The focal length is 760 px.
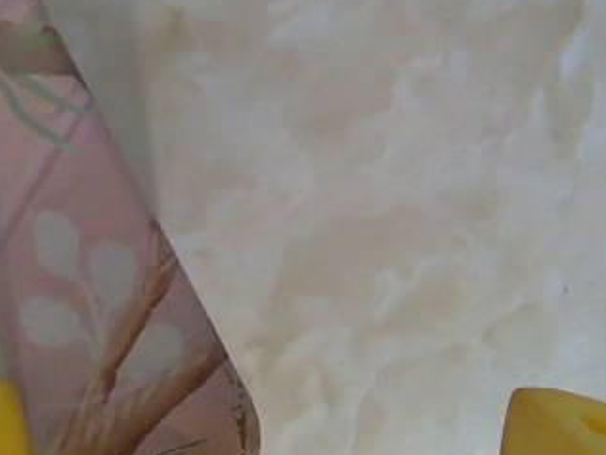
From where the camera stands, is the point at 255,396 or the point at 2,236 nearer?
the point at 2,236

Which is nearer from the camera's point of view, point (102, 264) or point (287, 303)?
point (102, 264)

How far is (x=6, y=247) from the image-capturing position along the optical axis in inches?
3.75

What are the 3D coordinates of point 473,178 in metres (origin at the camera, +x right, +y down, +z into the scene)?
(0.046, -0.014, 0.209)

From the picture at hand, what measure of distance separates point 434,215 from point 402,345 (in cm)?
3.5

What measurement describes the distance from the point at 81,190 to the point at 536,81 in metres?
0.157

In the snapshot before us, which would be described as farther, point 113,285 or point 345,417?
point 345,417

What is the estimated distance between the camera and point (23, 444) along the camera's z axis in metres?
0.096

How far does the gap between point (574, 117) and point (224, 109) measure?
10.2 cm

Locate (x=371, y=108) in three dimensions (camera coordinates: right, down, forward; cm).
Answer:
(1.8, -3.2, 20.3)

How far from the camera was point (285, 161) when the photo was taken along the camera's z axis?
195 millimetres

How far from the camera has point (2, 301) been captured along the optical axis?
0.311 feet

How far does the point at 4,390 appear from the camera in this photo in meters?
0.090

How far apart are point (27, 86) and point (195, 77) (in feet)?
0.315

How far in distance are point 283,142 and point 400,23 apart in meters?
0.048

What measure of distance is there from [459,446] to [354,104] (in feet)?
0.305

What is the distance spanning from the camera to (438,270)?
8.05 inches

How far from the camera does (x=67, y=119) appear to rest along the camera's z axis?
0.099 m

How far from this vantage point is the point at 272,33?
197 millimetres

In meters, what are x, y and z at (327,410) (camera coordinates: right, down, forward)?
(0.006, 0.045, 0.194)

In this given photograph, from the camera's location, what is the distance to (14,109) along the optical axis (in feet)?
0.316
